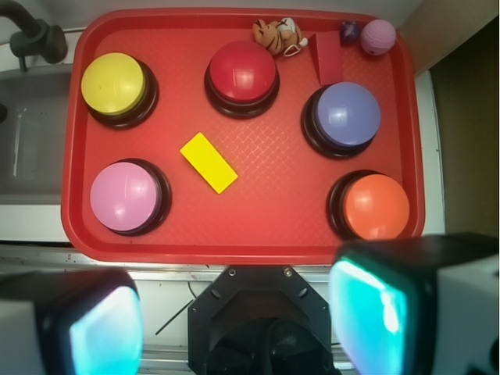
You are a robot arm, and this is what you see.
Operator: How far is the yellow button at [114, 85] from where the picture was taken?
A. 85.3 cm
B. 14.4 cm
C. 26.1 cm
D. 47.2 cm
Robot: C. 26.1 cm
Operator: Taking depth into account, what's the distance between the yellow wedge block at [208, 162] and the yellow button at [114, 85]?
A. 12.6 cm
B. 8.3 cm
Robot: A. 12.6 cm
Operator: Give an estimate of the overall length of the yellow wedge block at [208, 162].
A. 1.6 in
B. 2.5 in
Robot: B. 2.5 in
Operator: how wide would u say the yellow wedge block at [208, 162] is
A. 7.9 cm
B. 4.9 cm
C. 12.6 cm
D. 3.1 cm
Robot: D. 3.1 cm
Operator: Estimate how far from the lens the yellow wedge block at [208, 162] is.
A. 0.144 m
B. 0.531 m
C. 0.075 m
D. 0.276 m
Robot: D. 0.276 m
